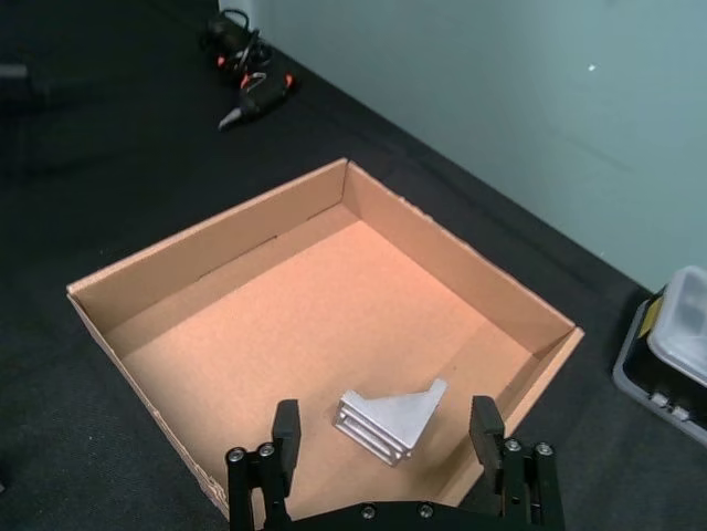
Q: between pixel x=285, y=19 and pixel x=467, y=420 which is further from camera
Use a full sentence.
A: Between pixel x=285, y=19 and pixel x=467, y=420, the greater distance from the camera belongs to pixel x=285, y=19.
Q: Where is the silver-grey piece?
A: It is inside the open cardboard box.
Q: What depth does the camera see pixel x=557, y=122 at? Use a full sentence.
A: Along the camera's viewing axis, pixel x=557, y=122 is 0.596m out.
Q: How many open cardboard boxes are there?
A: There is one open cardboard box.
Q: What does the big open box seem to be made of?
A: Brown cardboard
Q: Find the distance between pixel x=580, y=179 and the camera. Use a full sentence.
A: The distance from the camera to pixel x=580, y=179 is 0.611m.
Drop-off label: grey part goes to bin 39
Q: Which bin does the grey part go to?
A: Bin 39
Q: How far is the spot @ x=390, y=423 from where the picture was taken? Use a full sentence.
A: The camera sees the spot @ x=390, y=423 at a depth of 0.209m.
